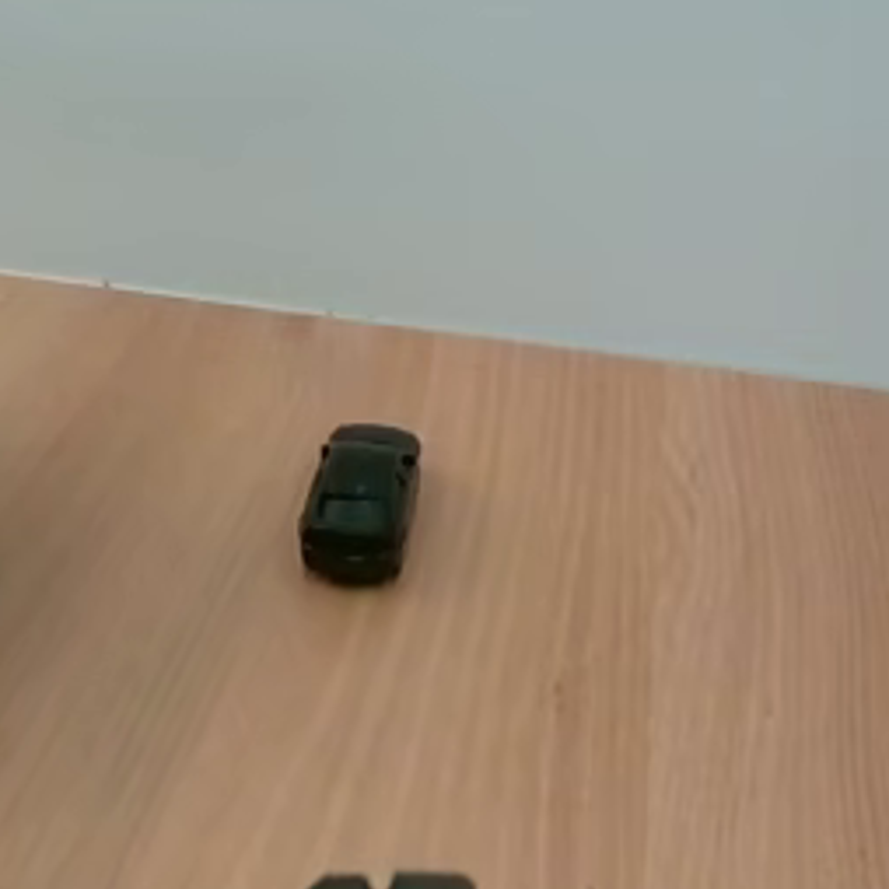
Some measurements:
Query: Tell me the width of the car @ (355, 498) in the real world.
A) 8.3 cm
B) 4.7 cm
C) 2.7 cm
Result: C) 2.7 cm
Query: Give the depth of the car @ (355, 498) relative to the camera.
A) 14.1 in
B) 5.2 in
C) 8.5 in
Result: A) 14.1 in
